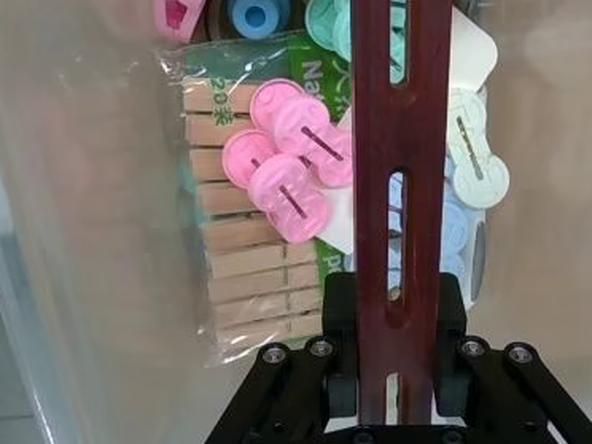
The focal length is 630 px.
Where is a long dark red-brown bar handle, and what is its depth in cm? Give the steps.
Location: (400, 120)
Edges: (355, 134), (444, 134)
Size in the image = 444 - 355 = 89 px
True size ~ 2.0 cm
Distance from the camera = focal length * true size / size in the image = 630 * 2.0 / 89 = 14.2 cm
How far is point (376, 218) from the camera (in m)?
0.148
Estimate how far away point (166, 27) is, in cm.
25.6
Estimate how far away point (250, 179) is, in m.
0.257
